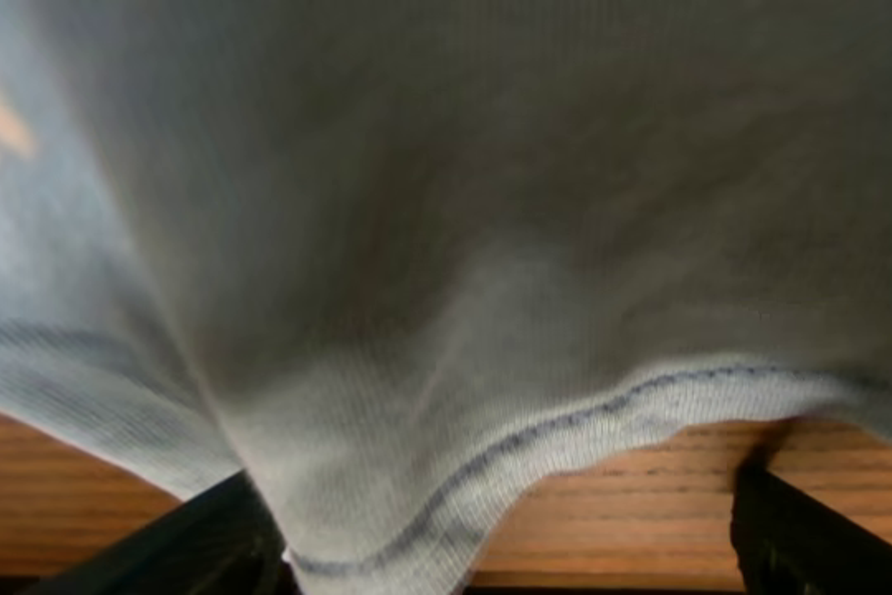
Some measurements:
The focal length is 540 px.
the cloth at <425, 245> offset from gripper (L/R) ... 10 mm to the left.
